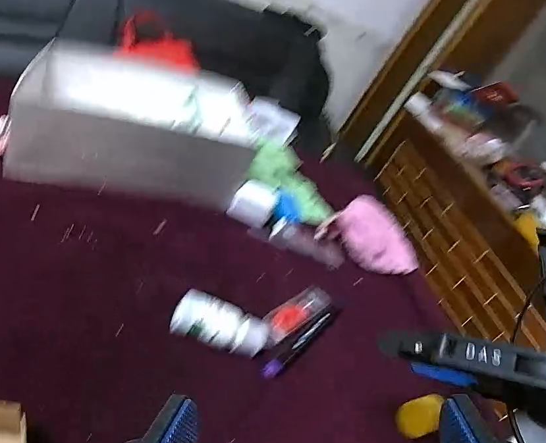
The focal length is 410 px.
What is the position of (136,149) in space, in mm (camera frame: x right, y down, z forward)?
(-142, -78, 403)

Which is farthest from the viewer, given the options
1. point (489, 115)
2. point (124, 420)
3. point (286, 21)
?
point (286, 21)

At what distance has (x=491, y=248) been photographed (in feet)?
3.214

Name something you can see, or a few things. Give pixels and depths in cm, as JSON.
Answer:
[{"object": "wooden cabinet", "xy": [458, 220], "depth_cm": 109.1}, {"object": "maroon tablecloth", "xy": [62, 301], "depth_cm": 30.7}, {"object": "small yellow block", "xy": [419, 415], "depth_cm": 34.6}]

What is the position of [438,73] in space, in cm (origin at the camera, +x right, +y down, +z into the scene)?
(50.5, -49.2, 115.5)

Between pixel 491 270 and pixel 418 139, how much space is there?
1.802 ft

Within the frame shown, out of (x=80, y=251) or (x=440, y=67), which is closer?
(x=80, y=251)

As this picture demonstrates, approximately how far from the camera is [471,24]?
121.0 cm

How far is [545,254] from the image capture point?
224mm

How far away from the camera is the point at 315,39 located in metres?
1.496

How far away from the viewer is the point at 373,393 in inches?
15.02

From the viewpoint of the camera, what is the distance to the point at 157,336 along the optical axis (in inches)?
12.86

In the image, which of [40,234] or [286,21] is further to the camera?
[286,21]

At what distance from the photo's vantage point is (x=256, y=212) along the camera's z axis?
1.595ft

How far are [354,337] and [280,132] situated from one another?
88.9 cm

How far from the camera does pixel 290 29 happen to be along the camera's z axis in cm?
144.2

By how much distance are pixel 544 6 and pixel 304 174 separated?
133.3 centimetres

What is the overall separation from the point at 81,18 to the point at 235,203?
3.457 feet
